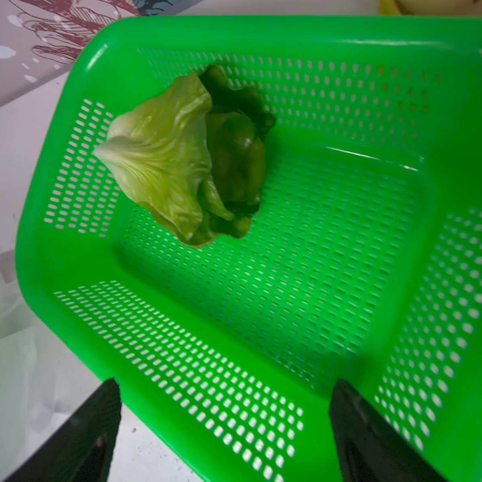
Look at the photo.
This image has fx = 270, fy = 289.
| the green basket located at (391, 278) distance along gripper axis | 11.5 cm |
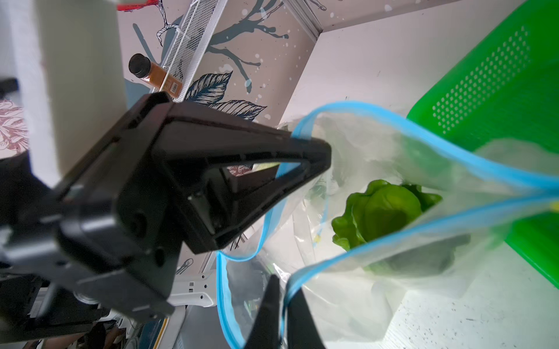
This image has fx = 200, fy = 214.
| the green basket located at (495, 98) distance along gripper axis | 26.3 cm |
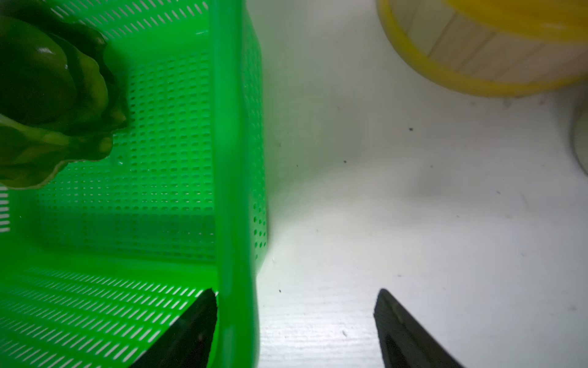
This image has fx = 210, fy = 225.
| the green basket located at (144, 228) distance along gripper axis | 9.1 cm |
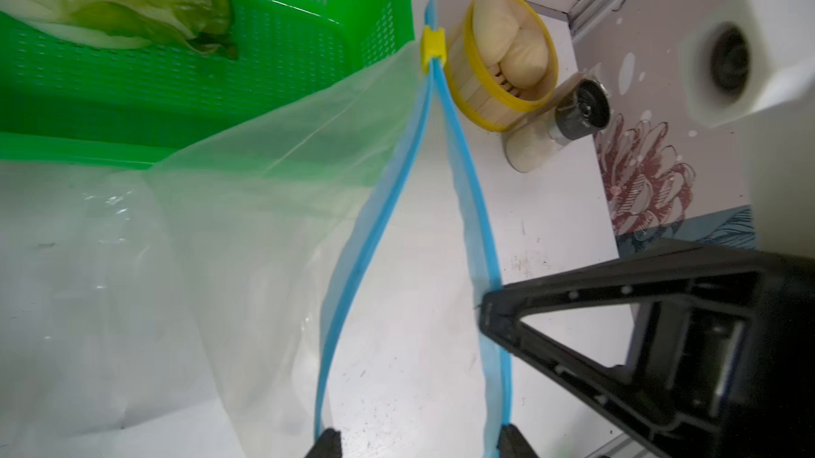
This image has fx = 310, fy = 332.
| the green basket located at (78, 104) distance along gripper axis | 23.7 cm |
